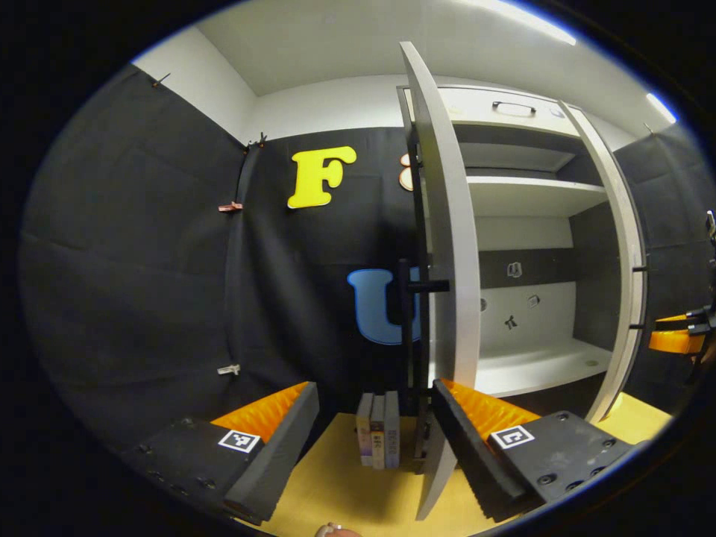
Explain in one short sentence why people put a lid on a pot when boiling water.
A lid traps heat so the water boils faster.
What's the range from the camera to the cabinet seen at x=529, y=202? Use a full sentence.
The distance between the lens and the cabinet seen at x=529, y=202 is 463 mm.
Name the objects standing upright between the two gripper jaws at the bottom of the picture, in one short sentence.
They look like a few slim books standing side by side.
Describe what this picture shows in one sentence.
A wide-angle view from a robot gripper shows its two jaws in front of an open piece of white and dark furniture, with black fabric and colorful cutouts on the wall behind.
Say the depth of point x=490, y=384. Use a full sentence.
The distance from the camera to point x=490, y=384 is 376 mm.
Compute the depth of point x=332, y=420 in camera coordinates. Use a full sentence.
The z-distance from the camera to point x=332, y=420 is 850 mm.
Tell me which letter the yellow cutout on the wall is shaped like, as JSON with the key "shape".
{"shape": "letter F"}
